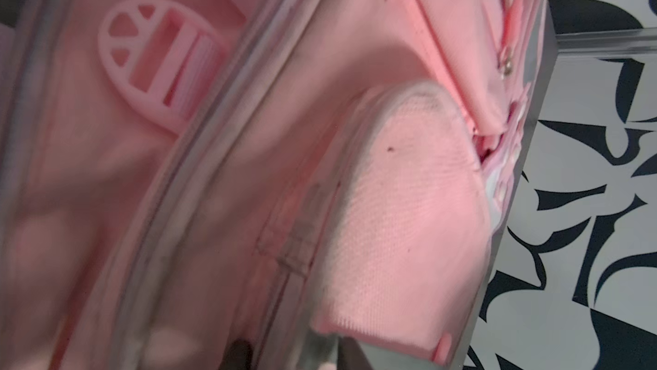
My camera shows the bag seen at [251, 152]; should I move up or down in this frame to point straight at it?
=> up
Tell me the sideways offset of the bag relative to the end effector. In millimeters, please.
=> left by 10
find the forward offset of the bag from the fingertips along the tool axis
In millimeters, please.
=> 20
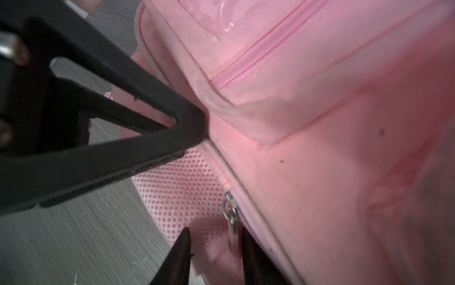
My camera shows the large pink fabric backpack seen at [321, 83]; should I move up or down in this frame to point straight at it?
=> up
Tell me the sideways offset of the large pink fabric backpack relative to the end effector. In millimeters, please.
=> right by 44
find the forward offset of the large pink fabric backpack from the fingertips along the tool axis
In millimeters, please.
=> 7
